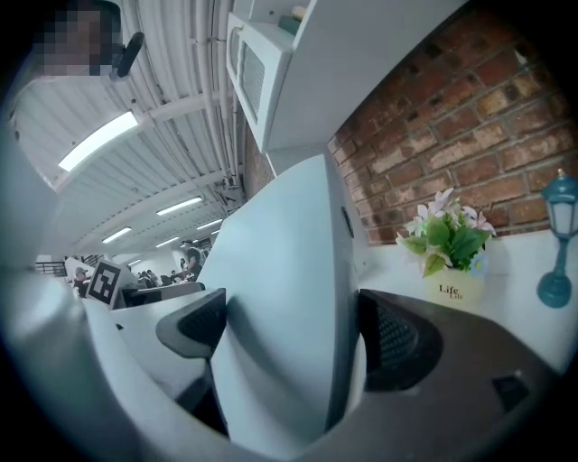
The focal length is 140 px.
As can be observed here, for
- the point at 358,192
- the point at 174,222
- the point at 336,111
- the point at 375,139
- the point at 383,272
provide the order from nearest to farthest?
the point at 336,111
the point at 375,139
the point at 383,272
the point at 358,192
the point at 174,222

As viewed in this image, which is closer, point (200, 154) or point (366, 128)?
point (366, 128)

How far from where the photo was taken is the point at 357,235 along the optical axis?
0.462m

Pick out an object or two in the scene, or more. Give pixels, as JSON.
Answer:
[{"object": "panel", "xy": [284, 280]}, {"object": "flowers", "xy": [447, 239]}]

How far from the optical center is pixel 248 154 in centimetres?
206.9

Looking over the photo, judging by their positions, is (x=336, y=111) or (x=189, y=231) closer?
(x=336, y=111)

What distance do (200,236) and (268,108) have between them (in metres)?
4.709

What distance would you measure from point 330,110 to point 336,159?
0.871ft

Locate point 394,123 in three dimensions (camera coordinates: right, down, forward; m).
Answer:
(0.303, -0.303, 0.282)

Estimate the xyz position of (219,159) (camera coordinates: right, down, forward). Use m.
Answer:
(-1.270, -1.223, 2.169)

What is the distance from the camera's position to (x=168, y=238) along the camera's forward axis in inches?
138.77

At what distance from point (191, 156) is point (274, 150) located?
9.540 feet

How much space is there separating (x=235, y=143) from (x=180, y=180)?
1968 millimetres

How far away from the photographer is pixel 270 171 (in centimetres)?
140.2

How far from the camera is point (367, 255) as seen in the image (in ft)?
1.528

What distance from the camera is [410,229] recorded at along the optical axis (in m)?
0.245

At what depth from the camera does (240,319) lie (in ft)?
0.240

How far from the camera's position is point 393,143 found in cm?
31.5
